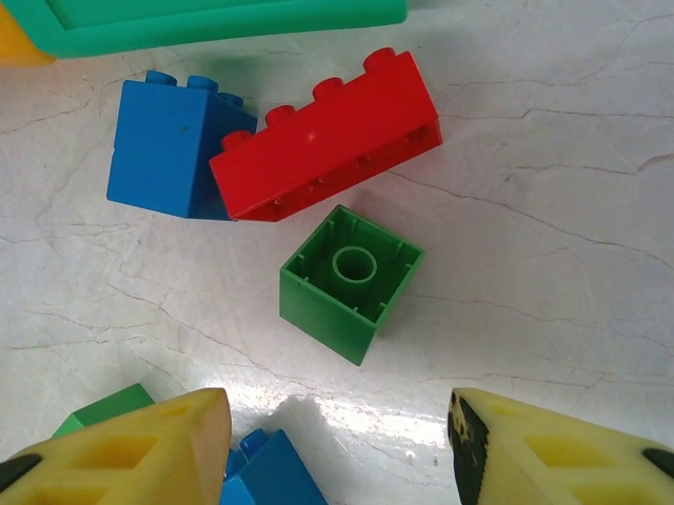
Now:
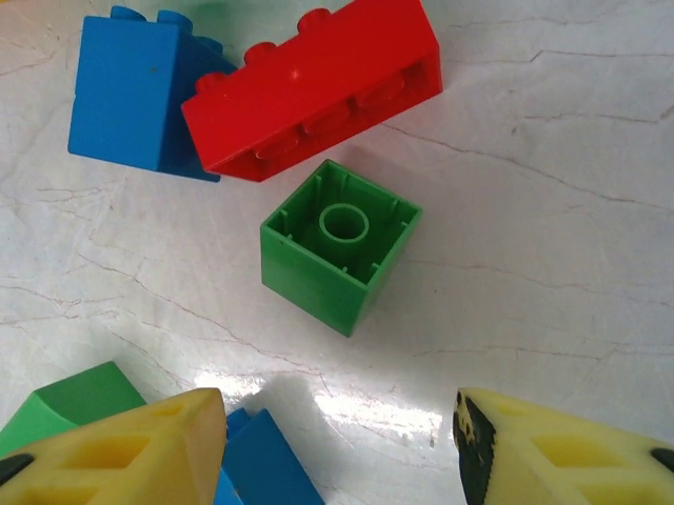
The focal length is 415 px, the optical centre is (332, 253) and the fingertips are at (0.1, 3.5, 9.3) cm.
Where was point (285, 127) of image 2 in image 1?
[302, 182]
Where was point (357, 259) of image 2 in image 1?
[366, 297]
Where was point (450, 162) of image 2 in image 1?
[449, 206]
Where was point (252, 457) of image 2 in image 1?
[270, 474]
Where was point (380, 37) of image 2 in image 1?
[386, 106]
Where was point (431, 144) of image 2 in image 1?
[432, 190]
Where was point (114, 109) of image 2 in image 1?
[149, 163]
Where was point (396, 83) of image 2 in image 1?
[400, 142]
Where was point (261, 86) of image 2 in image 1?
[281, 146]
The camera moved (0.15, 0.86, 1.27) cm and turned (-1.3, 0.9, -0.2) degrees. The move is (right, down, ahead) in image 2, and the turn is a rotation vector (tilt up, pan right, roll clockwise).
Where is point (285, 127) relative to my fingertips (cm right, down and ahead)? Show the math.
In image 1: (302, 182)
Lens distortion: small
Without the rotation = (302, 182) rotated by (1.3, -0.9, 0.2) degrees = (296, 172)
Parallax in y = 172 - 127 = 45 px
Pixels from centre = 172 - 253 = -81 px
Depth = (focal length * move down - pixels from centre * move ahead) / parallax = (415 * 0.86 - (-81) * 1.27) / 45 = (356.9 - (-102.87)) / 45 = 459.77 / 45 = 10.2 cm
Right of the camera = (x - centre x) * depth / focal length = (285 - 332) * 10.2 / 415 = -1.2 cm
Down from the camera = (y - centre y) * depth / focal length = (127 - 253) * 10.2 / 415 = -3.1 cm
From the fingertips = (right, down, depth) - fingertips = (-1.2, -3.1, 10.2) - (0.1, 3.5, 9.3) = (-1.3, -6.6, 0.9) cm
Between the fingers? no
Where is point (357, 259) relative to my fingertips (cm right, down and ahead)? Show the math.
In image 1: (366, 297)
Lens distortion: small
Without the rotation = (366, 297) rotated by (1.3, -0.9, 0.2) degrees = (359, 288)
Parallax in y = 288 - 259 = 29 px
Pixels from centre = 288 - 253 = 35 px
Depth = (focal length * move down - pixels from centre * move ahead) / parallax = (415 * 0.86 - 35 * 1.27) / 29 = (356.9 - 44.45) / 29 = 312.45 / 29 = 10.8 cm
Right of the camera = (x - centre x) * depth / focal length = (357 - 332) * 10.8 / 415 = 0.7 cm
Down from the camera = (y - centre y) * depth / focal length = (259 - 253) * 10.8 / 415 = 0.2 cm
From the fingertips = (right, down, depth) - fingertips = (0.7, 0.2, 10.8) - (0.1, 3.5, 9.3) = (0.6, -3.3, 1.5) cm
Between the fingers? no
